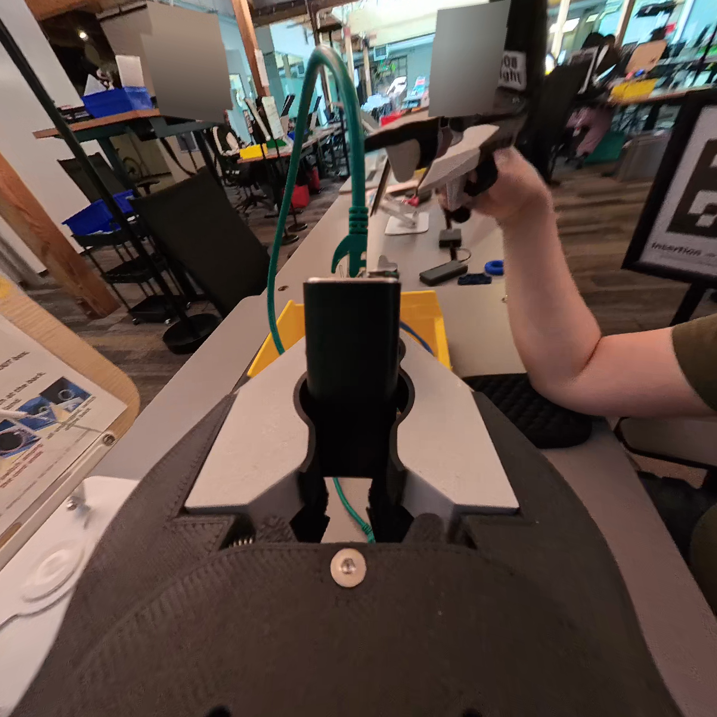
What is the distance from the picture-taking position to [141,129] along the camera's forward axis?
1.83 m

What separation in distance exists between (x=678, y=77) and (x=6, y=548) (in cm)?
596.6

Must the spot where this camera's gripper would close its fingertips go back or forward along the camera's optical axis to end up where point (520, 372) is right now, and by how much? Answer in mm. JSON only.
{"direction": "forward", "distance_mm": 320}

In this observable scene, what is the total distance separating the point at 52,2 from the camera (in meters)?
4.44

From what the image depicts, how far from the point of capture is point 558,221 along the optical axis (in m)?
2.68

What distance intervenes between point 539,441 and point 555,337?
0.439ft

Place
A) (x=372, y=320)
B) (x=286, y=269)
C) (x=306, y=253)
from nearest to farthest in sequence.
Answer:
(x=372, y=320)
(x=286, y=269)
(x=306, y=253)

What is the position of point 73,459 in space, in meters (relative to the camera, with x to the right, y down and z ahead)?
(-0.285, 0.101, 0.300)

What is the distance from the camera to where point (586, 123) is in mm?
3521

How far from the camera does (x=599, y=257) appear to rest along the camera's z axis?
212.0cm

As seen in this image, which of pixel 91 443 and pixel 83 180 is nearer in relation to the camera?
pixel 91 443

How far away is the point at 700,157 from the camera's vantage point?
50.7 centimetres

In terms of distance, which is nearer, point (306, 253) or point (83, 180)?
point (306, 253)

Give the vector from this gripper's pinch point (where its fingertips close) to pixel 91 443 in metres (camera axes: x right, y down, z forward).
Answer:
(-0.279, 0.103, 0.163)

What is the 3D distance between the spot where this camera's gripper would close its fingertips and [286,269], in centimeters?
98.5

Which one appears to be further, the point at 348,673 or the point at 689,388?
the point at 689,388

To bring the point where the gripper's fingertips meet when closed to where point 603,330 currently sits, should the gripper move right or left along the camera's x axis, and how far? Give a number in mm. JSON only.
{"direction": "right", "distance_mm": 1277}

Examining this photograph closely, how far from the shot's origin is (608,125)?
3446 mm

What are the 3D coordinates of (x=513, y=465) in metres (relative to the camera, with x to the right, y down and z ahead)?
(0.037, 0.025, 0.071)

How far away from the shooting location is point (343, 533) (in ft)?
1.15

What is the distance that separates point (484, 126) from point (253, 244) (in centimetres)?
109.8

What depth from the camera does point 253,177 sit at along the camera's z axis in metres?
4.02

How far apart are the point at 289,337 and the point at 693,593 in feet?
1.90

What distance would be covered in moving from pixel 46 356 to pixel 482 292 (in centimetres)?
75.0

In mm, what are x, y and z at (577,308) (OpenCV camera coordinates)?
(265, -60, 364)

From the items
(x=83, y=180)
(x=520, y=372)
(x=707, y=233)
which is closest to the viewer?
(x=520, y=372)

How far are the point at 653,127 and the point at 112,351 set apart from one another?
19.254 feet
